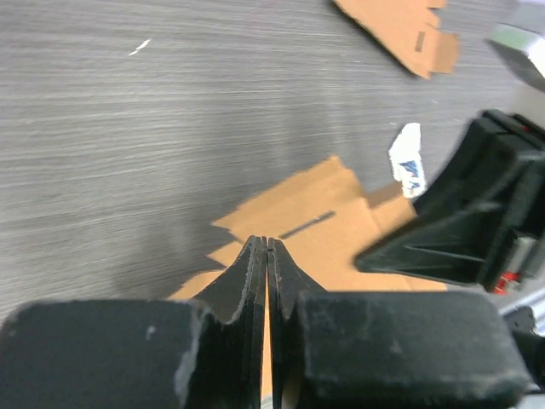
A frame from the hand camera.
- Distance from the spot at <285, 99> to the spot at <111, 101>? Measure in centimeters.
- 17.4cm
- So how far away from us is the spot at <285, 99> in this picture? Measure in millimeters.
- 364mm
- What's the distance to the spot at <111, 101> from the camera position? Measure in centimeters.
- 28.5cm
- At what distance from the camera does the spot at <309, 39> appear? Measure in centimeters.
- 38.6cm
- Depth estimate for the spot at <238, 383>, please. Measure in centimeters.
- 6.5cm
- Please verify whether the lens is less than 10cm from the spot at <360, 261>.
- no
